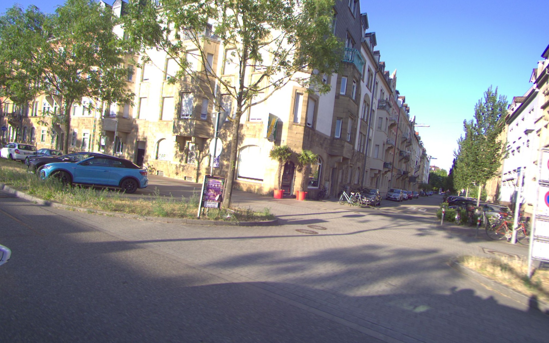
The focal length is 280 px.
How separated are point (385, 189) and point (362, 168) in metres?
16.1

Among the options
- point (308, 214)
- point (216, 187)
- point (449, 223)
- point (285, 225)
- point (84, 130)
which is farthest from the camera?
point (84, 130)

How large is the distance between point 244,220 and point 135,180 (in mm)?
7433

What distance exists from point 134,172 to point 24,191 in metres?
4.86

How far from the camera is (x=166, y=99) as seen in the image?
2598 cm

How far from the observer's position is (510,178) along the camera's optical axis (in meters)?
32.6

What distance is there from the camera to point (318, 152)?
21.8 m

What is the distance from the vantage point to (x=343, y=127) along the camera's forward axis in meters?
23.6

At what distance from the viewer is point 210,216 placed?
8343 millimetres

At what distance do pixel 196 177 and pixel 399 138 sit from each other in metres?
43.5

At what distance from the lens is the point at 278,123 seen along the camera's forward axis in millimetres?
19340

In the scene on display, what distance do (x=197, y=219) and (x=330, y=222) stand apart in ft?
21.1

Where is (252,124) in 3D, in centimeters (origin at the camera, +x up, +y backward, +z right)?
(384, -2051, -169)

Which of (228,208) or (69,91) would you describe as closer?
(228,208)

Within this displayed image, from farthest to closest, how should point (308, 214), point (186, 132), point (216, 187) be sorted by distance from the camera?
point (186, 132) > point (308, 214) > point (216, 187)

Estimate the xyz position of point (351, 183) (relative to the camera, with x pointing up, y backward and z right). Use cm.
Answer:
(-48, -3016, 807)

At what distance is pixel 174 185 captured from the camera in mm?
19914

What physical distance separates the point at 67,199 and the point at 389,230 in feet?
37.0

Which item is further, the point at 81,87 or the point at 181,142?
the point at 181,142

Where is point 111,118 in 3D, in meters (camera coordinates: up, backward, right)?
(5.86, -28.32, -16.53)

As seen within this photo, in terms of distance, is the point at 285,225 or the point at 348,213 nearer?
the point at 285,225

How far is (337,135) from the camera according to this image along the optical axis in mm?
26739

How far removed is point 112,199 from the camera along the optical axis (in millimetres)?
9556
